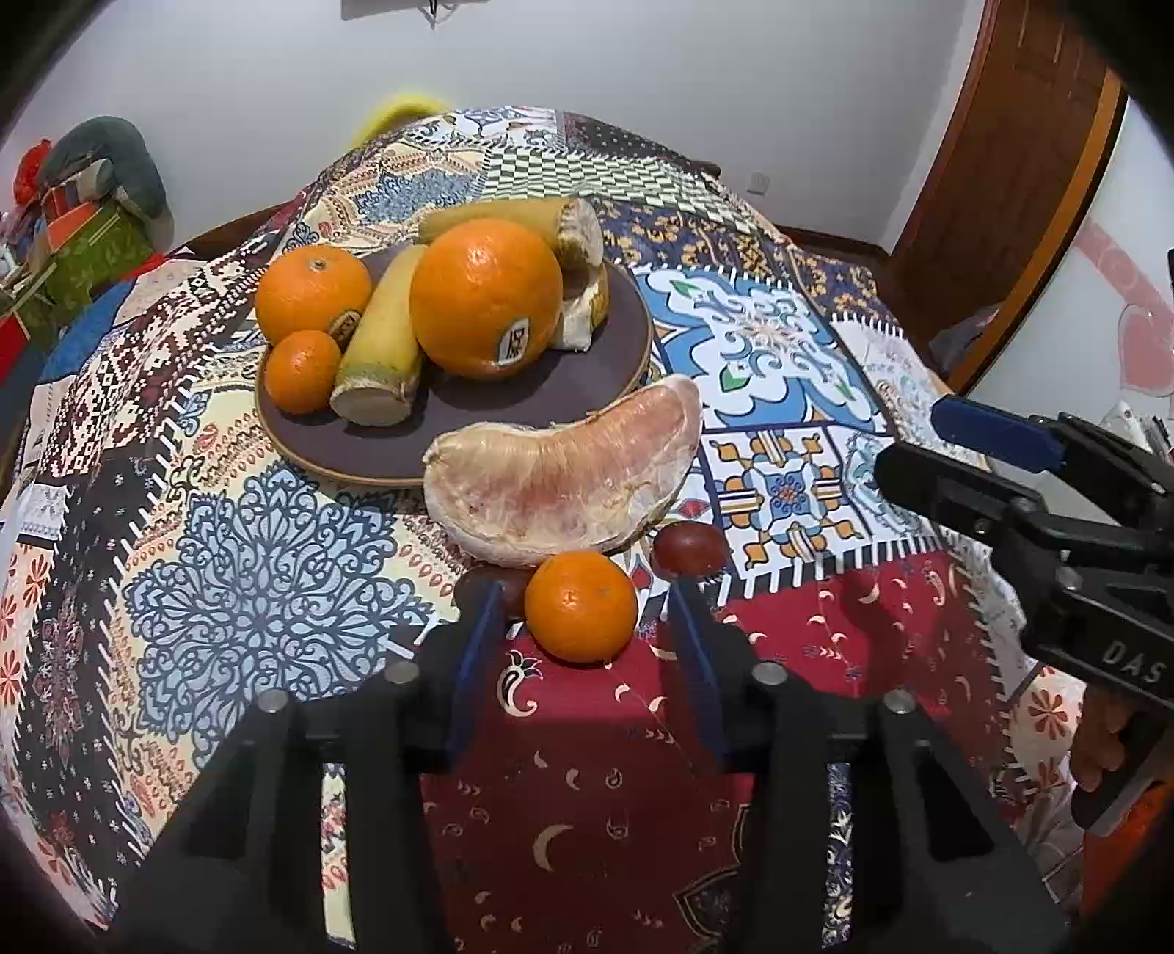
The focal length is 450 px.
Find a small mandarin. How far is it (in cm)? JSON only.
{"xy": [580, 607], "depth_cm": 11.8}
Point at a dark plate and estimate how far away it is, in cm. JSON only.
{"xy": [381, 448], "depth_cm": 16.3}
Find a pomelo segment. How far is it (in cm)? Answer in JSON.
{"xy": [565, 476], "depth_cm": 14.1}
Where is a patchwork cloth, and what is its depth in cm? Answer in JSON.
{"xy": [770, 345], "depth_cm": 21.8}
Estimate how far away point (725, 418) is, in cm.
18.6
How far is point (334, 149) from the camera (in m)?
0.918
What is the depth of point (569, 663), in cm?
12.8
